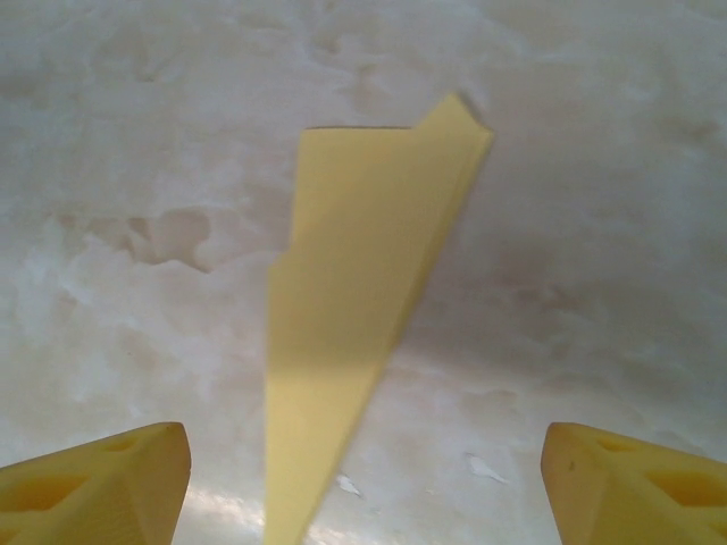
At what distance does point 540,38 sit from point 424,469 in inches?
7.09

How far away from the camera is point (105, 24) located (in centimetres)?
21.3

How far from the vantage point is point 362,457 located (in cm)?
17.6

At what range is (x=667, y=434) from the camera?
0.161 m

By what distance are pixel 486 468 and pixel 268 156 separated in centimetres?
15.5

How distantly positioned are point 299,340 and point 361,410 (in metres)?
0.038

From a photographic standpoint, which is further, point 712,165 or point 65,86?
point 65,86

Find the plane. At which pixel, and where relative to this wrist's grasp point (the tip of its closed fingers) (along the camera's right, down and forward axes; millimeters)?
[352,307], offset (-5, -23, 89)

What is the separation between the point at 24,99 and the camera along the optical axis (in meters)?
0.215

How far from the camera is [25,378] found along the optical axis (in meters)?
0.200

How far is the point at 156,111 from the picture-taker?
20.4 cm

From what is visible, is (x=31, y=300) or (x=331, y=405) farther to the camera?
(x=31, y=300)

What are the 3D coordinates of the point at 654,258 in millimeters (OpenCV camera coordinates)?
(110, -7, 168)

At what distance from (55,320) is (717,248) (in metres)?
0.276

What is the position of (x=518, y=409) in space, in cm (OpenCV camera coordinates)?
(5.9, 5.0, 16.9)

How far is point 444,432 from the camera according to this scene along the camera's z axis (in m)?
0.172

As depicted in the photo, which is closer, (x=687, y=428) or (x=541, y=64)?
(x=687, y=428)

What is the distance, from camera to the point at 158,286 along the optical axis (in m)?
0.195
